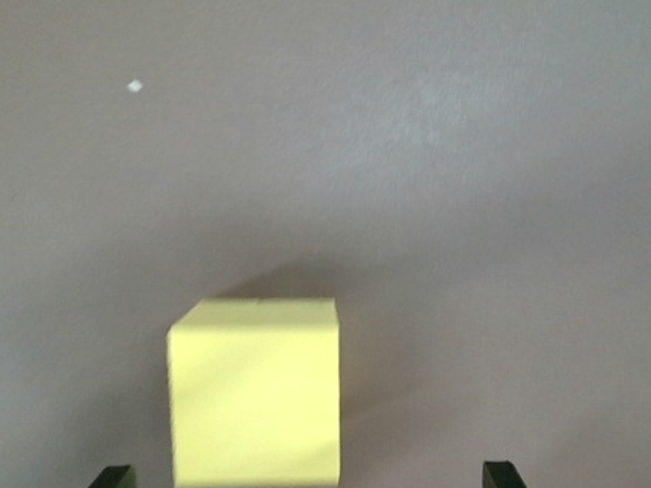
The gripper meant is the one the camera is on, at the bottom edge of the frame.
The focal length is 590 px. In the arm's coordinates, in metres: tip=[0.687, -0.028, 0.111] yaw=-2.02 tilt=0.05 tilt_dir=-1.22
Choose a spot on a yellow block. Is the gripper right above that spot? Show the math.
Yellow block: pixel (252, 363)
Where the gripper would land: (315, 402)
Error right in the picture ≈ -0.023 m
Error up in the picture ≈ 0.016 m
Picture right, in the arm's axes = (cos(yaw), sin(yaw)) = (cos(-2.02), sin(-2.02)) = (-0.434, -0.901)
Picture up, in the arm's axes = (-sin(yaw), cos(yaw)) = (0.901, -0.434)
Move = error right · picture right + error up · picture up = -0.023 · (-0.434, -0.901) + 0.016 · (0.901, -0.434) = (0.024, 0.014) m
Target = tip + move = (0.687, -0.028) + (0.024, 0.014) = (0.711, -0.014) m
Distance to move = √(0.024² + 0.014²) = 0.028 m
Lined up (within 0.02 m)? 0.028 ≥ 0.02, so no
